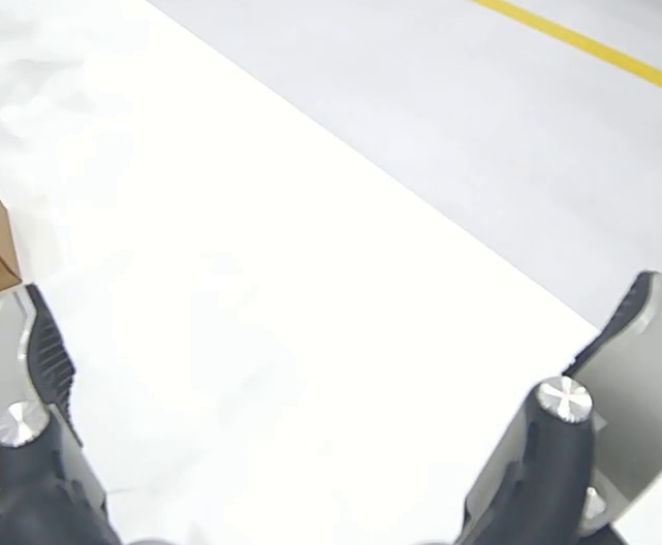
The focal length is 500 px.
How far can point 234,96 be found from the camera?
1.510 feet

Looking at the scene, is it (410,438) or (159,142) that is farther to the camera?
(159,142)

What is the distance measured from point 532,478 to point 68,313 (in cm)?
34.0

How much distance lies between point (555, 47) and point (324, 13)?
77.4 centimetres

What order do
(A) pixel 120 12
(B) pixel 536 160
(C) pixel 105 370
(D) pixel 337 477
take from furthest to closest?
1. (B) pixel 536 160
2. (A) pixel 120 12
3. (C) pixel 105 370
4. (D) pixel 337 477

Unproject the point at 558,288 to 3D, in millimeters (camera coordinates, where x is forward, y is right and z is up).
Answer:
(1088, 503, -31)

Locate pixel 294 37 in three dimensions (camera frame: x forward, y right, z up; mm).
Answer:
(1492, -115, 741)

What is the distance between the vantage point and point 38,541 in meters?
0.062

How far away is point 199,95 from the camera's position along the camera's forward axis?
1.517ft

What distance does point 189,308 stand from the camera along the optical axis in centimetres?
34.1

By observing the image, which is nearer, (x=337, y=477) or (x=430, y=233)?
(x=337, y=477)

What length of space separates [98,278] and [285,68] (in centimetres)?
122.4

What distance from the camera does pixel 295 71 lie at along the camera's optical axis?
1408mm

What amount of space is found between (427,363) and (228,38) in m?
1.427

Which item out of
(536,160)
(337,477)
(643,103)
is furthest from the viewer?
(643,103)

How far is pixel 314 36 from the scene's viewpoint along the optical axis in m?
1.501

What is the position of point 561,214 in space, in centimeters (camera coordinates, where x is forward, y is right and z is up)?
(120.3, 56.8, 14.8)

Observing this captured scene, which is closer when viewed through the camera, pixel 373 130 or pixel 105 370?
pixel 105 370

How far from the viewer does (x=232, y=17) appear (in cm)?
151.3

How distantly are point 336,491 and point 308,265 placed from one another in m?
0.153

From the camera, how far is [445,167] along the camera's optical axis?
4.142 ft

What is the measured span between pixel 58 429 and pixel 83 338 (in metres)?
0.279

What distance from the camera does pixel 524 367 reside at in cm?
31.5
